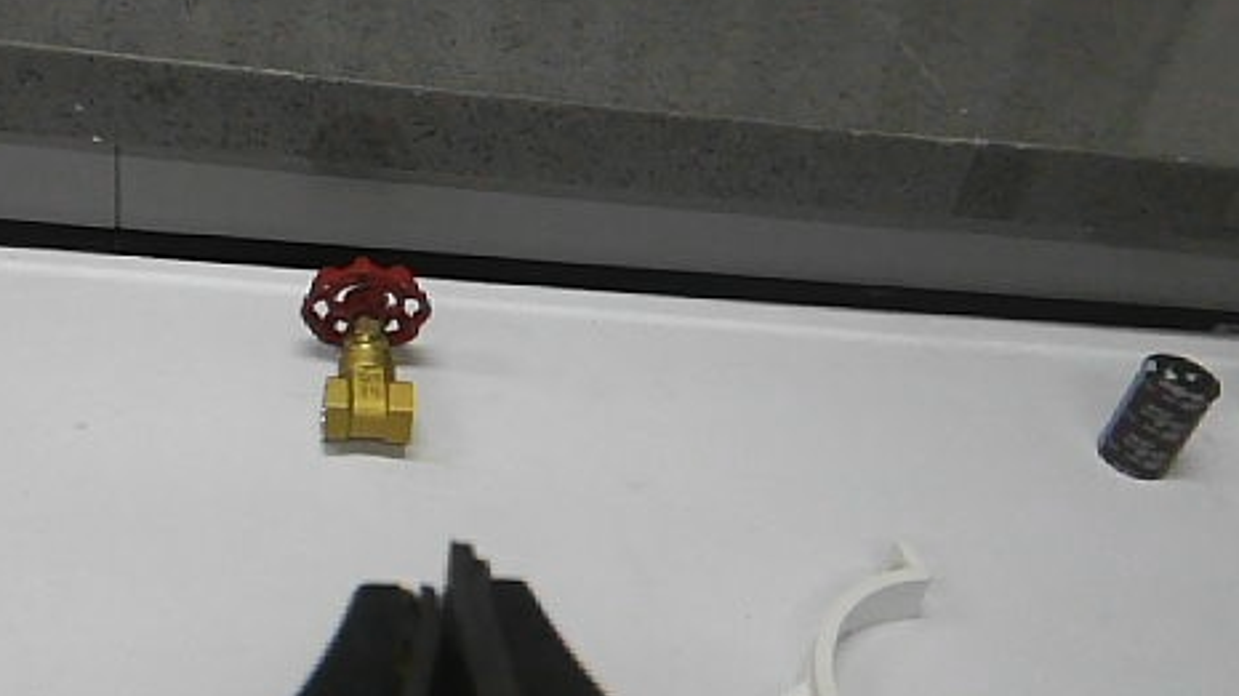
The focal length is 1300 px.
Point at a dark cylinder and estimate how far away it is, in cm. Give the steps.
Position in the image: (1171, 393)
Edges: (1119, 471), (1193, 360)
Apparent size = √((1193 − 1119)² + (471 − 360)²) = 133 px
Real size ≈ 5.3 cm
Distance = focal length × real size / apparent size = 1300 × 5.3 / 133 = 51.8 cm
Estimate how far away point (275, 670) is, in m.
0.41
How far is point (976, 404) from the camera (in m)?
0.57
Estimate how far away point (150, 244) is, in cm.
59.0
